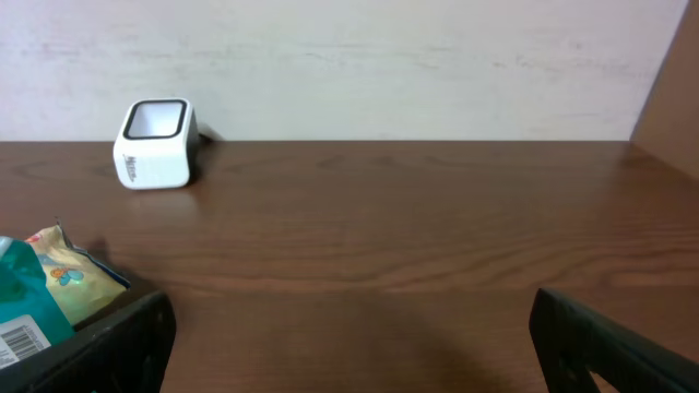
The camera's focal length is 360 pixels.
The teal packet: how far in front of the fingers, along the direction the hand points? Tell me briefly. Approximately 0.066 m.
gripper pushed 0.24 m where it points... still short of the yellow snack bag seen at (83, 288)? no
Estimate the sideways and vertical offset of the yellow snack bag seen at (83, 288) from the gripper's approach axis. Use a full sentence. It's 0.187 m left and 0.092 m down in the gripper's frame.
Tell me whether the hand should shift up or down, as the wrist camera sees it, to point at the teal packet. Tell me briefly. Head down to aim at the teal packet.
